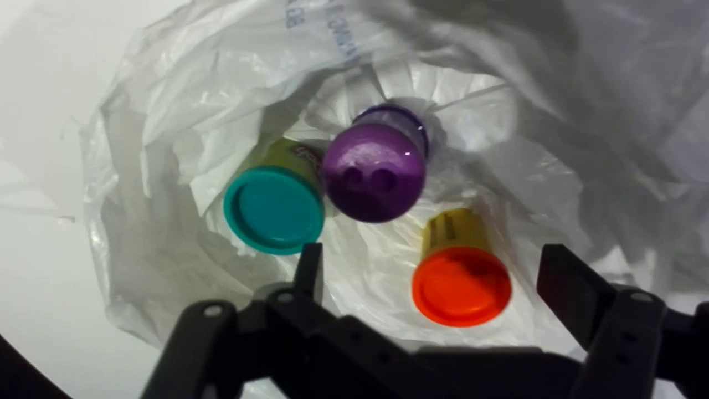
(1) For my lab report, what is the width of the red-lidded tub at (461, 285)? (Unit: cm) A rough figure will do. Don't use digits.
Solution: Five centimetres
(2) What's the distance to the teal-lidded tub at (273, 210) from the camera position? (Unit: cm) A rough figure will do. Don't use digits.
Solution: Twenty centimetres
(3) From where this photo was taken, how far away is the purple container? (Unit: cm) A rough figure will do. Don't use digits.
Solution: Seventeen centimetres
